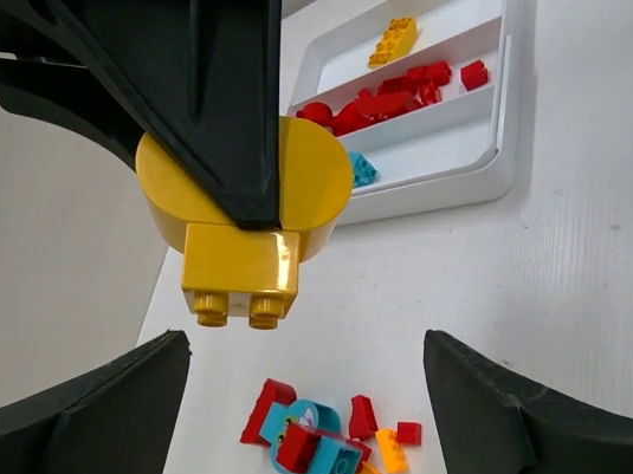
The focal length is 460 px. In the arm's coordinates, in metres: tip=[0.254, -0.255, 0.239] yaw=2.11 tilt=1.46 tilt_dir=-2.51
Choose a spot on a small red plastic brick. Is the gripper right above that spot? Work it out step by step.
Small red plastic brick: at (362, 424)
Spot straight below the gripper: (302, 340)
Error right in the image ≈ -0.115 m (measured parallel to the ground, though from here the point appears right of the landing spot)
Error up in the image ≈ 0.032 m (measured parallel to the ground, though from here the point appears below the landing spot)
Image right, in the arm's axes = (cos(yaw), sin(yaw)) = (cos(2.11), sin(2.11)) = (-0.513, 0.858)
Image up, in the arm's axes = (-sin(yaw), cos(yaw)) = (-0.858, -0.513)
Move = error right × image right + error up × image up = -0.115 × (-0.513, 0.858) + 0.032 × (-0.858, -0.513) = (0.032, -0.115) m
Target = tip + move = (0.254, -0.255) + (0.032, -0.115) = (0.286, -0.370) m
Distance to move = √(0.032² + (-0.115)²) = 0.119 m
Lined up (within 0.02 m)? 0.119 ≥ 0.02, so no
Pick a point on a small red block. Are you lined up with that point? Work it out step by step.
Small red block: at (297, 449)
Spot straight below the gripper: (302, 340)
Error right in the image ≈ -0.140 m
Error up in the image ≈ 0.008 m (measured parallel to the ground, though from here the point appears below the landing spot)
Image right, in the arm's axes = (cos(yaw), sin(yaw)) = (cos(2.11), sin(2.11)) = (-0.513, 0.858)
Image up, in the arm's axes = (-sin(yaw), cos(yaw)) = (-0.858, -0.513)
Move = error right × image right + error up × image up = -0.140 × (-0.513, 0.858) + 0.008 × (-0.858, -0.513) = (0.065, -0.124) m
Target = tip + move = (0.254, -0.255) + (0.065, -0.124) = (0.319, -0.379) m
Distance to move = √(0.065² + (-0.124)²) = 0.140 m
Lined up (within 0.02 m)? 0.140 ≥ 0.02, so no
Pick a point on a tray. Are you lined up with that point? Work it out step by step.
Tray: at (444, 154)
Spot straight below the gripper: (302, 340)
Error right in the image ≈ -0.009 m (measured parallel to the ground, though from here the point appears right of the landing spot)
Error up in the image ≈ 0.263 m
Image right, in the arm's axes = (cos(yaw), sin(yaw)) = (cos(2.11), sin(2.11)) = (-0.513, 0.858)
Image up, in the arm's axes = (-sin(yaw), cos(yaw)) = (-0.858, -0.513)
Move = error right × image right + error up × image up = -0.009 × (-0.513, 0.858) + 0.263 × (-0.858, -0.513) = (-0.221, -0.143) m
Target = tip + move = (0.254, -0.255) + (-0.221, -0.143) = (0.033, -0.398) m
Distance to move = √((-0.221)² + (-0.143)²) = 0.263 m
Lined up (within 0.02 m)? 0.263 ≥ 0.02, so no
